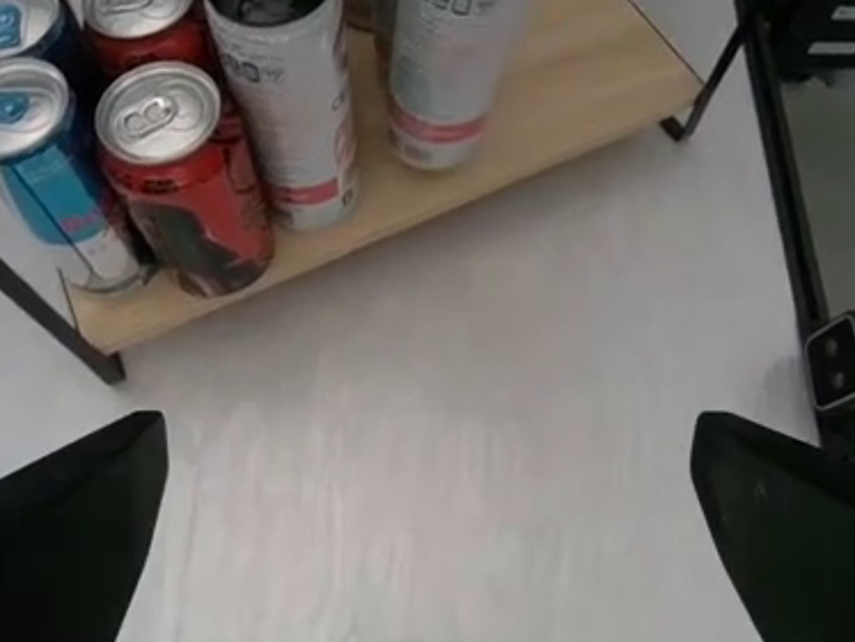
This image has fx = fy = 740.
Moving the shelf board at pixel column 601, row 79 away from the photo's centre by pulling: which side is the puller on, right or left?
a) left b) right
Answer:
b
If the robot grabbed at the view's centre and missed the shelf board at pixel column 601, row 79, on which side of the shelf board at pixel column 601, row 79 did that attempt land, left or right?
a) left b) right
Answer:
a
